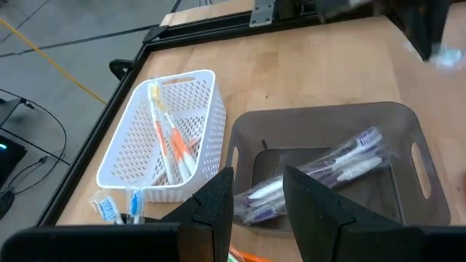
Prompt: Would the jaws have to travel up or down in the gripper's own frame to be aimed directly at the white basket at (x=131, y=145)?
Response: down

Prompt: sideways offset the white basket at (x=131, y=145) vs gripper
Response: left 0.178 m

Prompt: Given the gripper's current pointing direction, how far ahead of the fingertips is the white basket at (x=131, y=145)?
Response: 0.251 m

